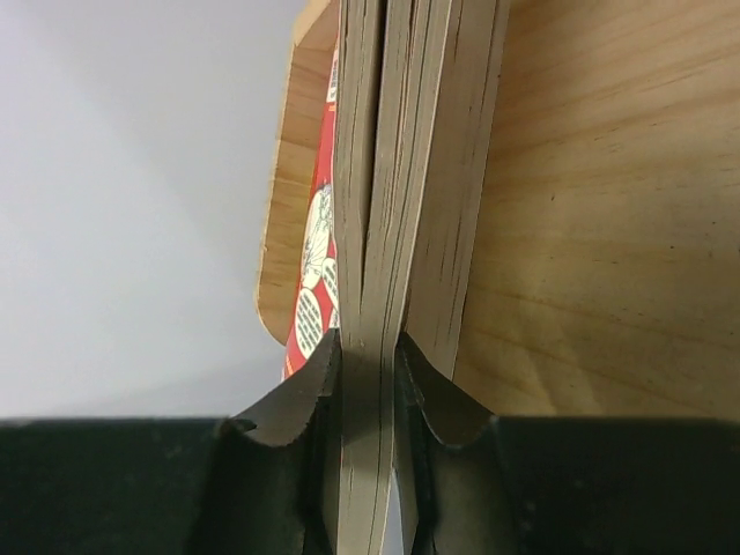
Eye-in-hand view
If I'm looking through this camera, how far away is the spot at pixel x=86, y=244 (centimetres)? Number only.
46.3

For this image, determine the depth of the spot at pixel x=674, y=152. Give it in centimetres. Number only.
10.8

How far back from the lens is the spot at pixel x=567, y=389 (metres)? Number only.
0.129

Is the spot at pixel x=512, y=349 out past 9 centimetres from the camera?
yep

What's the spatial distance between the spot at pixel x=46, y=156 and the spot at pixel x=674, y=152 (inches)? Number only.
17.9

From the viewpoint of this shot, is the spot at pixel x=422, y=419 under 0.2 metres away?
yep

